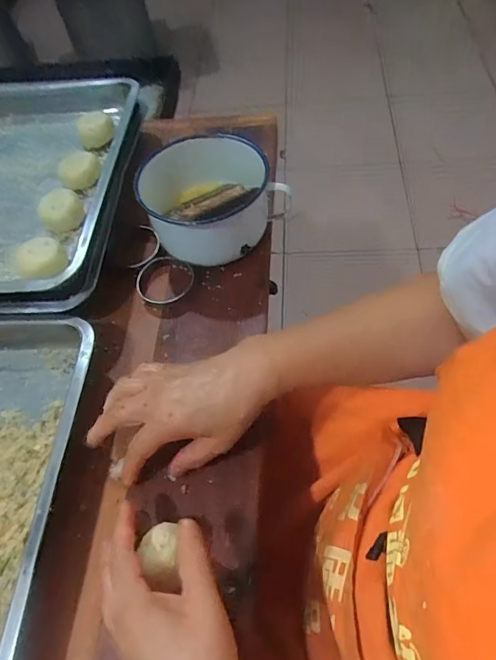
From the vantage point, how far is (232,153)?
53.6cm

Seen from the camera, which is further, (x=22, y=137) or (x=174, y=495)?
(x=22, y=137)

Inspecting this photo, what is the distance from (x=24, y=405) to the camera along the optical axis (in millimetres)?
455

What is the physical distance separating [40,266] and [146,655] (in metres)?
0.40

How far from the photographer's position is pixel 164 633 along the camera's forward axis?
27.1 centimetres

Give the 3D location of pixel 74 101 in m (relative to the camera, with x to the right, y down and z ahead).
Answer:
(-0.262, -0.346, 0.672)

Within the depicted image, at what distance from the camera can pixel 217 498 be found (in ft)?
1.28

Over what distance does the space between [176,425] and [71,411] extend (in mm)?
115

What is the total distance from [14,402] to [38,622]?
203 millimetres

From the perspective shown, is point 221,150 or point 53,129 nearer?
point 221,150

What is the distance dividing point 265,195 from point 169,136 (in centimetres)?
29.2

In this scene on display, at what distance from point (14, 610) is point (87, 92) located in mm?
658

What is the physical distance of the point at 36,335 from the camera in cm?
47.2

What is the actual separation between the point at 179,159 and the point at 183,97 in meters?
1.63

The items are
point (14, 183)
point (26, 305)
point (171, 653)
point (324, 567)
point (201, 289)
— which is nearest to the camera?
point (171, 653)

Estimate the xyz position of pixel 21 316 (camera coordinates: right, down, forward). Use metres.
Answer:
(-0.238, -0.014, 0.467)

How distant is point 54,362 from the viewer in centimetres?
47.1

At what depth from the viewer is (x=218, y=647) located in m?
0.27

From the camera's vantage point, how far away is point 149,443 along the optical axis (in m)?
0.36

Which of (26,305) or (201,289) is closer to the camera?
(26,305)

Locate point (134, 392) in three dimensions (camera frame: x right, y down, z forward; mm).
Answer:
(-98, 54, 385)

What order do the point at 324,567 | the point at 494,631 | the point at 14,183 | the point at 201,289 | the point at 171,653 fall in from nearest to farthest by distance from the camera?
the point at 494,631, the point at 171,653, the point at 324,567, the point at 201,289, the point at 14,183

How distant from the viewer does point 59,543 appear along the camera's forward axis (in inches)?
15.15
